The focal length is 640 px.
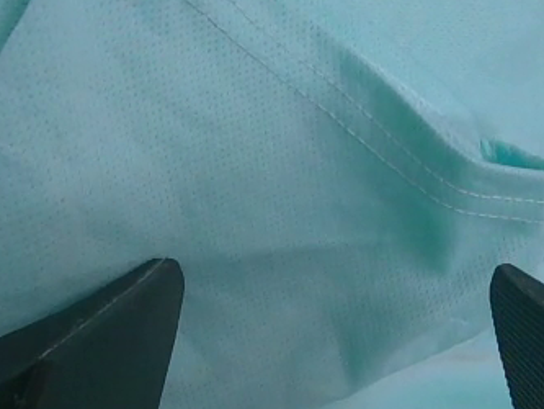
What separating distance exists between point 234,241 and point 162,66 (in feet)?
0.14

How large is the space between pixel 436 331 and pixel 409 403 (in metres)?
0.03

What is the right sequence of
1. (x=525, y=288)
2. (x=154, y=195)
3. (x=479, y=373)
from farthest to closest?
(x=479, y=373) > (x=154, y=195) > (x=525, y=288)

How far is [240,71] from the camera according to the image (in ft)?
0.46

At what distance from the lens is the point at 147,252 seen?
0.476ft

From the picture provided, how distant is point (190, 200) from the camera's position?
0.475 feet

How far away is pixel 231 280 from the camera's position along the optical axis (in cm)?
15.7

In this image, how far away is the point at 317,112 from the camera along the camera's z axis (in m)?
0.15

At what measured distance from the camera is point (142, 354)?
0.13m

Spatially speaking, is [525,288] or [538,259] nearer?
[525,288]

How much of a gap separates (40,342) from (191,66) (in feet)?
0.21

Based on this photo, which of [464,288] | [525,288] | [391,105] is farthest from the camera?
[464,288]

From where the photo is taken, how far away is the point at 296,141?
0.15 metres

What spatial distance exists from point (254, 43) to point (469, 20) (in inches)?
2.77

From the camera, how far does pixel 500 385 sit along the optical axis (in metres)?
0.22

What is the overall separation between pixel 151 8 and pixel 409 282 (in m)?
0.10

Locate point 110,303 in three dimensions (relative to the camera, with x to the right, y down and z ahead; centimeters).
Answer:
(-2.8, 1.7, 11.6)

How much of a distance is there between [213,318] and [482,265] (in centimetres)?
8.5

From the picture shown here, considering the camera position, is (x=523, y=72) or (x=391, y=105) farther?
(x=523, y=72)

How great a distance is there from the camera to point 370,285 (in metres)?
0.18

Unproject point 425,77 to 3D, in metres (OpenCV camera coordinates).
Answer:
(0.042, -0.034, 0.170)

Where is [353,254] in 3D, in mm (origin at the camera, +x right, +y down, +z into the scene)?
(22, 13, 171)
